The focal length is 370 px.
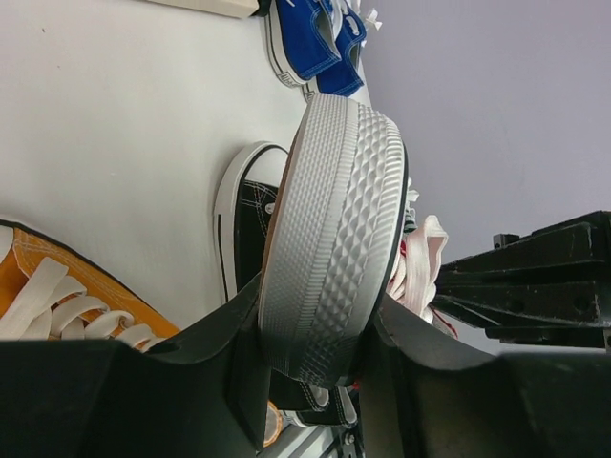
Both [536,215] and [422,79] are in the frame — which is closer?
[536,215]

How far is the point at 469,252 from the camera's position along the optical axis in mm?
707

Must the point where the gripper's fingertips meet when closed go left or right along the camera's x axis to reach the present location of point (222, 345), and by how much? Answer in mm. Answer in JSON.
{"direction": "left", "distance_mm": 18}

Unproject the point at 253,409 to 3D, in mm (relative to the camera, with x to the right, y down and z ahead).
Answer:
(-15, 47, 97)

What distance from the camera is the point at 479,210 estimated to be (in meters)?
0.69

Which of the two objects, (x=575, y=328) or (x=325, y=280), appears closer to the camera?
(x=325, y=280)

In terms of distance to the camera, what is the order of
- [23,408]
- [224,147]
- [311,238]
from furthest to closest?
1. [224,147]
2. [311,238]
3. [23,408]

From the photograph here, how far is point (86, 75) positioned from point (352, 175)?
0.904ft

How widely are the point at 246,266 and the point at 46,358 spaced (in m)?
0.29

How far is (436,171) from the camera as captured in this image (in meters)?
0.72

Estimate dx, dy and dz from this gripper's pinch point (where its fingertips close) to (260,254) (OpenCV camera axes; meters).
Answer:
(-0.045, 0.003, 0.180)

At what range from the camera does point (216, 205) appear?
344 millimetres

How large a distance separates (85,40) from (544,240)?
0.34 meters

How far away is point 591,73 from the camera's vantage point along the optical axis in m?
0.58

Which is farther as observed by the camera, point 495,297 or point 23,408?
point 495,297

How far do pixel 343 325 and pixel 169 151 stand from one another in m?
0.28

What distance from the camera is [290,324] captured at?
88 millimetres

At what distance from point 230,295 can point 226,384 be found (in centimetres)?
26.4

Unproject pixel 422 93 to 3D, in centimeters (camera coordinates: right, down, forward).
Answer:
(21.5, -26.3, 71.4)

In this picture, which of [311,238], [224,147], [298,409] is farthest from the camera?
[224,147]

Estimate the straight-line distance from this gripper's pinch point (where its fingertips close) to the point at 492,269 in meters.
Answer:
0.13

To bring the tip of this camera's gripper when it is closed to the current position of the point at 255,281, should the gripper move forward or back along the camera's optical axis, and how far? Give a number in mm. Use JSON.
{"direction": "back", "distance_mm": 24}

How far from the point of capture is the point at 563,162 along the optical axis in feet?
2.01

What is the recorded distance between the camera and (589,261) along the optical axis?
0.617ft

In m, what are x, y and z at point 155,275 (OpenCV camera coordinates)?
(-0.119, 0.035, 0.285)

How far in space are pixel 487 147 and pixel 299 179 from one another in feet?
2.26

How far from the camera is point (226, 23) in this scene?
16.01 inches
